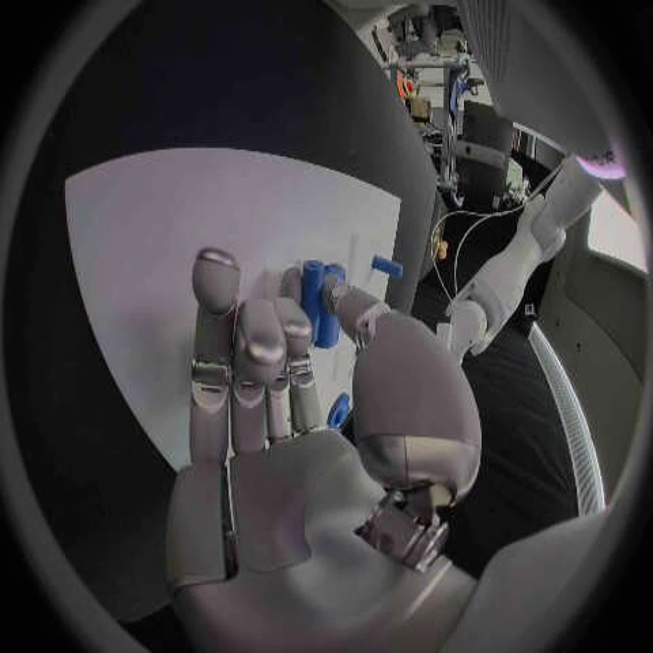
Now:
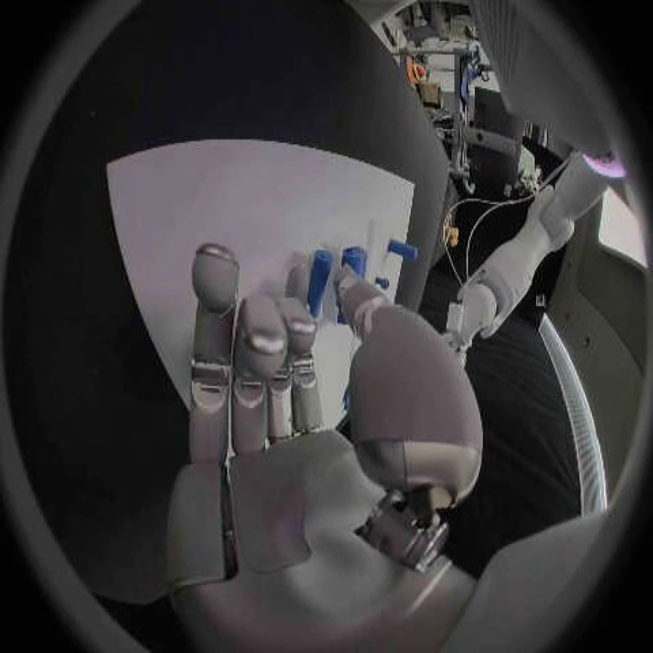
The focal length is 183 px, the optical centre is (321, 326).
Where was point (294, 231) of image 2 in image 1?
[267, 250]
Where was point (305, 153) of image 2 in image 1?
[280, 164]
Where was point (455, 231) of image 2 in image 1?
[443, 245]
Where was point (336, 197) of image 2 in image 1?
[315, 212]
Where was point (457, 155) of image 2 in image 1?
[446, 169]
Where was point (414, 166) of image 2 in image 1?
[401, 180]
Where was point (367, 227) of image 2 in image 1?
[351, 244]
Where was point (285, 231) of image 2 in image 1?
[256, 250]
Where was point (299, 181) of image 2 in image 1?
[273, 195]
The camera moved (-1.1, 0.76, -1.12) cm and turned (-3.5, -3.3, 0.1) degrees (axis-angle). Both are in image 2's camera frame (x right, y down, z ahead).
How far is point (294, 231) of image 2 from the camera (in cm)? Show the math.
Same point in image 1: (267, 250)
Lens distortion: too large to triangulate
Depth by eye ~ 13.6 cm
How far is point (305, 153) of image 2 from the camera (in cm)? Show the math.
Same point in image 1: (280, 164)
Lens distortion: too large to triangulate
Depth by eye ~ 11.6 cm
